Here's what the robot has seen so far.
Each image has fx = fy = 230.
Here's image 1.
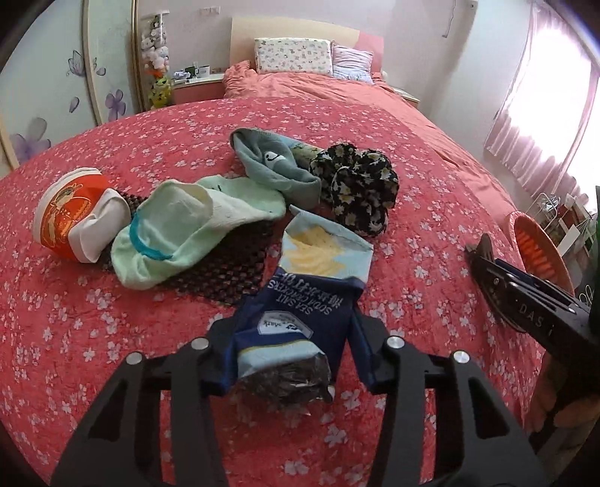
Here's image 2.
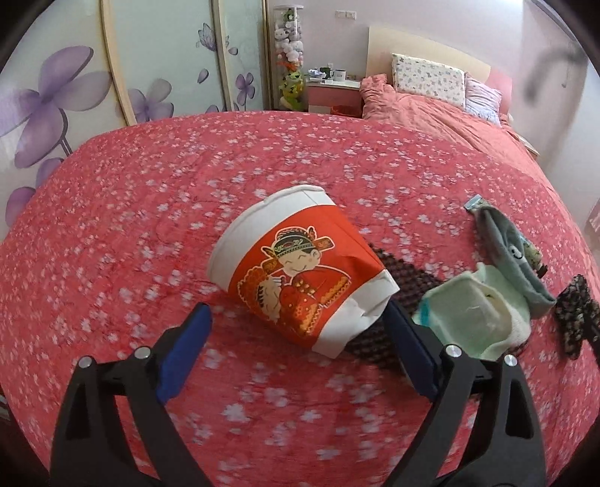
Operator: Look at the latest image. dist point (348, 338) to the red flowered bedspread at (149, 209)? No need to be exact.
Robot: ~21 centimeters
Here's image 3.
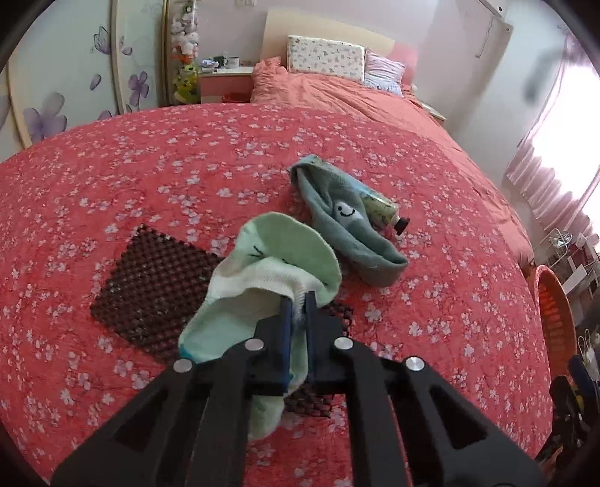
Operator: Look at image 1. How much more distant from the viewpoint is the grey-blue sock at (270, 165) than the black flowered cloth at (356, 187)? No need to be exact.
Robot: ~3 centimeters
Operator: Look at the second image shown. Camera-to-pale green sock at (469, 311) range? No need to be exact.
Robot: ~11 centimeters
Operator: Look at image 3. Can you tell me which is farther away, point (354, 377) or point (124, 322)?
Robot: Point (124, 322)
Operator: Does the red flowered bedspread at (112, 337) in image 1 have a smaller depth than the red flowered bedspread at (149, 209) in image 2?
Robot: Yes
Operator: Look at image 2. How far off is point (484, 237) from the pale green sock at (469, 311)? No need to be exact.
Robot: ~9 centimeters
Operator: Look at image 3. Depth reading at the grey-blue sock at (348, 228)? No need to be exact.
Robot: ~16 centimeters
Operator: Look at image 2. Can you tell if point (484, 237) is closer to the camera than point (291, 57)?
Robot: Yes
